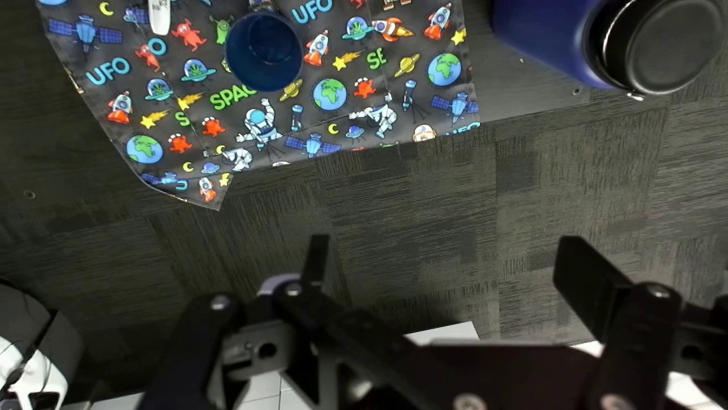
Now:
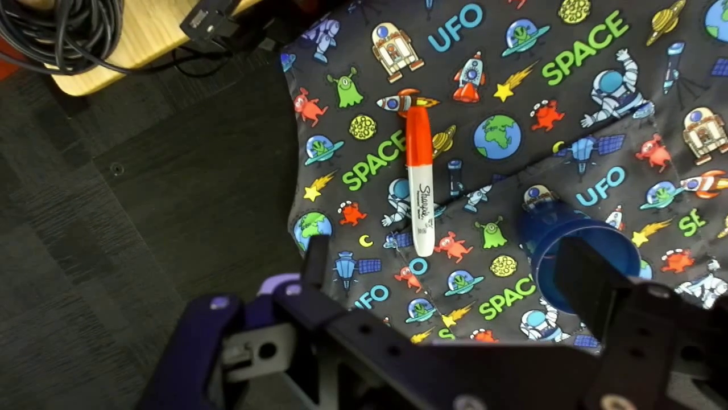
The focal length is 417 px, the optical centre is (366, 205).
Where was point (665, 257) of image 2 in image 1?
[356, 83]
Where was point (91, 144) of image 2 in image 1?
out of view
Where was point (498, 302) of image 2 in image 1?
[227, 95]
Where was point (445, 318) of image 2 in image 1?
[180, 100]
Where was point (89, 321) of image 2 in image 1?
out of view
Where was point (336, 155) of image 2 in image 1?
out of view
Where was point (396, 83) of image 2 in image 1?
out of view
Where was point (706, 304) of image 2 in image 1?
[381, 129]
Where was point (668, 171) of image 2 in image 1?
[363, 9]
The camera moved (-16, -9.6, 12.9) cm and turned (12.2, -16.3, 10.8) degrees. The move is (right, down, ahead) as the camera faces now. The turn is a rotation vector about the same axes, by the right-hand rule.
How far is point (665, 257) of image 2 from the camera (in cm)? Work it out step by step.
Same point in image 1: (356, 83)
Lens distortion: small
Without the rotation = (356, 83) rotated by (-12.2, 16.3, -10.8) degrees = (460, 166)
Parallax in x = 460 - 665 = -205 px
Pixels from centre = 460 - 366 = 94 px
Depth = (focal length * move right - pixels from centre * move ahead) / parallax = (417 * (-16) - 94 * 12.9) / (-205) = (-6672 - 1212.6) / (-205) = -7884.6 / (-205) = 38.5 cm
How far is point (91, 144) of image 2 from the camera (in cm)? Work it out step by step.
Same point in image 1: out of view, so can't triangulate
Estimated depth ≈ 122.5 cm
